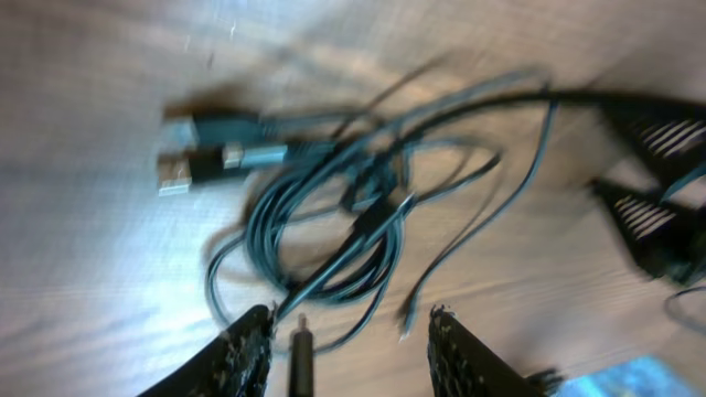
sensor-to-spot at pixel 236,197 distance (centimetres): 18.7
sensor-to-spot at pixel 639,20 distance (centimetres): 23.2
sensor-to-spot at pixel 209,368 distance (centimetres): 6.1
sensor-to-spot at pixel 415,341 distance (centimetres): 34.3
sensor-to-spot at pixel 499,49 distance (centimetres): 20.1
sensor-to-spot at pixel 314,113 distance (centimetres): 17.9
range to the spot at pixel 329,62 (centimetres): 16.8
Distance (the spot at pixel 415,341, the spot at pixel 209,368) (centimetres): 31.3
